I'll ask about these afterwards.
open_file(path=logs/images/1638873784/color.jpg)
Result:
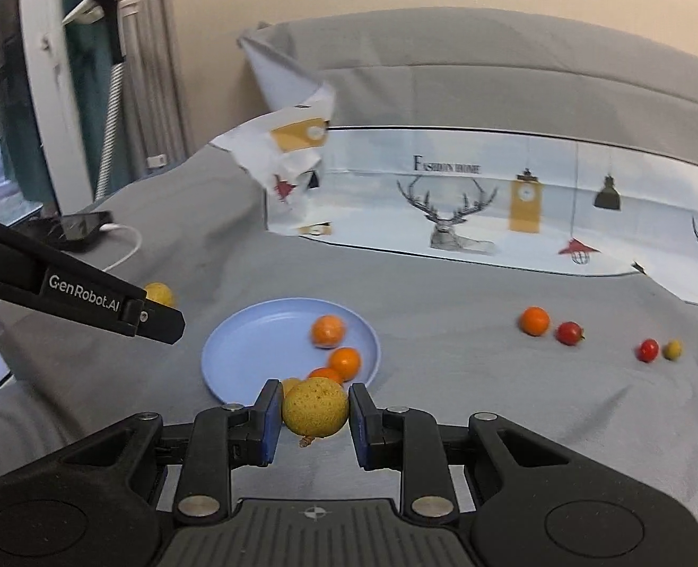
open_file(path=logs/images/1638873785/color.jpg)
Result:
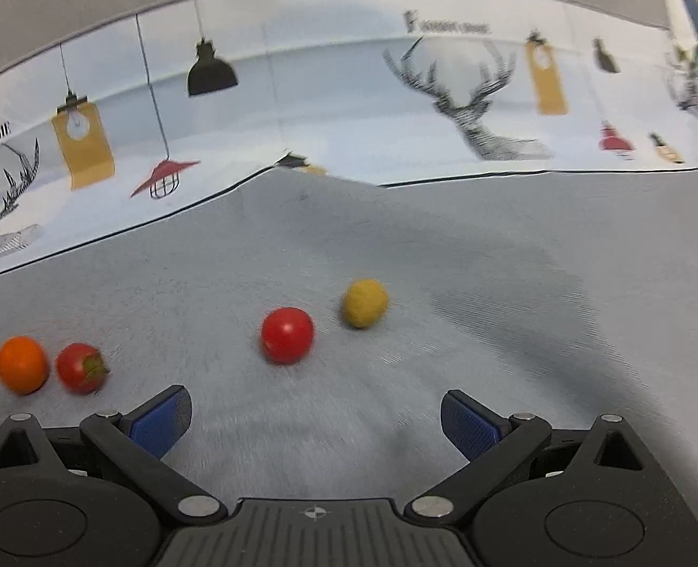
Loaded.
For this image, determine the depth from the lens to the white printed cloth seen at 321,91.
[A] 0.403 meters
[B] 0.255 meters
[A]
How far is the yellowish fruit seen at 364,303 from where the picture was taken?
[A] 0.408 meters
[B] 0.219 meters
[B]
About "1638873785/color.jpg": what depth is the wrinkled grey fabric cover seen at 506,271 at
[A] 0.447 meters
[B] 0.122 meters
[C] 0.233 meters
[C]
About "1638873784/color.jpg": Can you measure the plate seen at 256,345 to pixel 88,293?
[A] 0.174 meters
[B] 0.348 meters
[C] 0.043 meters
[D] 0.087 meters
[B]
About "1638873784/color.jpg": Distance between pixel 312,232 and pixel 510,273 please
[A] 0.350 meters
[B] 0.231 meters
[A]
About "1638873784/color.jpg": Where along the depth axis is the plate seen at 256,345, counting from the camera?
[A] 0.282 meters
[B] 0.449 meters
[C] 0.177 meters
[B]
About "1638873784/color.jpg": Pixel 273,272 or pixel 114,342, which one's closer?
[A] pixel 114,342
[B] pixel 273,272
[A]
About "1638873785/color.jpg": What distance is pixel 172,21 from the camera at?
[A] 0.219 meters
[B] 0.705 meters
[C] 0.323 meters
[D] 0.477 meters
[C]
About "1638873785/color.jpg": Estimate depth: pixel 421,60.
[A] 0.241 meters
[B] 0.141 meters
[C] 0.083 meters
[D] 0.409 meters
[D]
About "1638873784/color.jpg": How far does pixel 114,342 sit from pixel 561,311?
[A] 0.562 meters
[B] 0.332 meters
[A]
